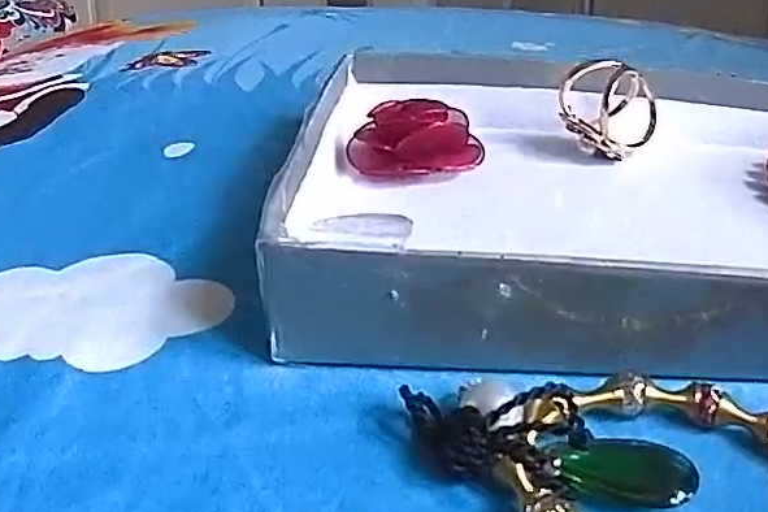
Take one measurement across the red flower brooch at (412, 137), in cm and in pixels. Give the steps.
Real size ≈ 4.3 cm
Endpoints: (348, 145), (470, 130)
Size in the image = √((470 - 348)² + (145 - 130)²) = 123 px
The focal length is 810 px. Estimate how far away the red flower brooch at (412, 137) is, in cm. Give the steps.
Depth = focal length × real size / size in the image = 810 × 4.3 / 123 = 28.3 cm
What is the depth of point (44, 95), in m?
0.379
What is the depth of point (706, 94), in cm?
30.5
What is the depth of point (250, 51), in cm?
42.6
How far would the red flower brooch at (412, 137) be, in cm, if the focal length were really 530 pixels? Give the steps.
Depth = focal length × real size / size in the image = 530 × 4.3 / 123 = 18.5 cm
